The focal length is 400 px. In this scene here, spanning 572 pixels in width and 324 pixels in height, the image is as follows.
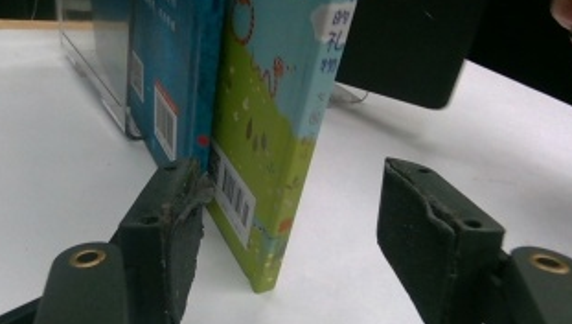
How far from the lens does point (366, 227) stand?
238mm

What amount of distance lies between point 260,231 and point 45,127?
0.164 metres

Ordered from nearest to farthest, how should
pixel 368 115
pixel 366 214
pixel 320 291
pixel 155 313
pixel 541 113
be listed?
1. pixel 155 313
2. pixel 320 291
3. pixel 366 214
4. pixel 368 115
5. pixel 541 113

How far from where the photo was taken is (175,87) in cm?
17.8

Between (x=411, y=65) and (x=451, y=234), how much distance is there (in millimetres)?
267

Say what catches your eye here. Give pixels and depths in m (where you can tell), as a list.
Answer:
- green book (273,129): 0.140 m
- clear bookend stand (92,46)

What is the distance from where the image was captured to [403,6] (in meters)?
0.295

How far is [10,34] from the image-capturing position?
0.333 meters

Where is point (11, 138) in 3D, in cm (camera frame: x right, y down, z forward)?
(-15.9, -1.3, 21.9)

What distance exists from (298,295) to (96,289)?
0.137 metres

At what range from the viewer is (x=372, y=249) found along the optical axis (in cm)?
22.3

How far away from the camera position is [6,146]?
0.697ft

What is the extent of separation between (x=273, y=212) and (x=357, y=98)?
0.267m

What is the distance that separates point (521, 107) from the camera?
1.679 ft

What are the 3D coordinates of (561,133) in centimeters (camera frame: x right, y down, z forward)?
(30.3, -3.1, 46.5)

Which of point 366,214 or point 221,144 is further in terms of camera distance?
point 366,214

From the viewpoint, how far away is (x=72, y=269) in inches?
2.45

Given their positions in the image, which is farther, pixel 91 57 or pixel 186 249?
pixel 91 57
